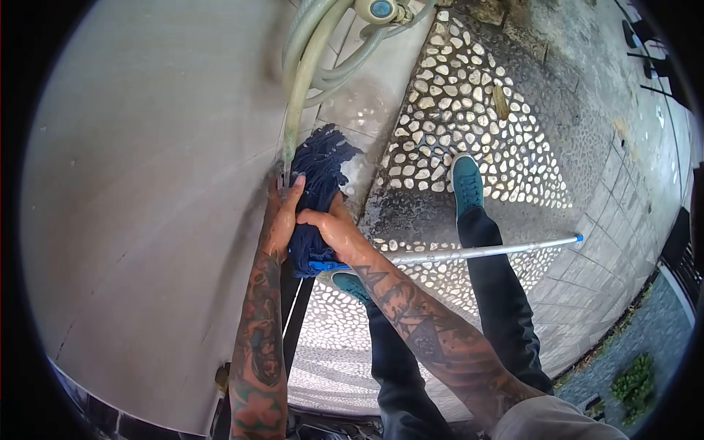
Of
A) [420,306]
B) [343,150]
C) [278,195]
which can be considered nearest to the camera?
[420,306]

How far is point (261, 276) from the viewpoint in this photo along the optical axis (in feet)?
0.963

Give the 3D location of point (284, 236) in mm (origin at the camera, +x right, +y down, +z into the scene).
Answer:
(-125, 25, 336)

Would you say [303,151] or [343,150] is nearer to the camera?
[303,151]

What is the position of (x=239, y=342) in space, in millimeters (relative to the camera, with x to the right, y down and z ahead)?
(-171, 167, 239)

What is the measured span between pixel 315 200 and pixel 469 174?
1.566 feet

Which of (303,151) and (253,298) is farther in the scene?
(303,151)

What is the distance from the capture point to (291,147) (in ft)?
0.798

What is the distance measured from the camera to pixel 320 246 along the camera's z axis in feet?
1.077

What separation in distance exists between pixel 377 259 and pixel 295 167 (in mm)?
225

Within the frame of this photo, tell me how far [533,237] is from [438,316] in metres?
0.783

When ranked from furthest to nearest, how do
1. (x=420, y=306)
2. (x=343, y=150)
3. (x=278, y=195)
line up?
1. (x=343, y=150)
2. (x=278, y=195)
3. (x=420, y=306)

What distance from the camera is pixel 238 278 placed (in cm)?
38.1

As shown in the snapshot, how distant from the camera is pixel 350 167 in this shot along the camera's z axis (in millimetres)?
715

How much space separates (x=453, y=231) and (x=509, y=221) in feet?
0.780

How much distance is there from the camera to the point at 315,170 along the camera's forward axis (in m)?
0.408

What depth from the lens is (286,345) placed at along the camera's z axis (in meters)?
0.484

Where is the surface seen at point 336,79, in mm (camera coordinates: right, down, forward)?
(-46, -228, 313)

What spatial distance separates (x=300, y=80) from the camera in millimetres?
182

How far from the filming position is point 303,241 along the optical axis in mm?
333

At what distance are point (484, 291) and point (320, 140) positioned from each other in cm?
54.3

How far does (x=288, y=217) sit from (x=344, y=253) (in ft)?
0.336
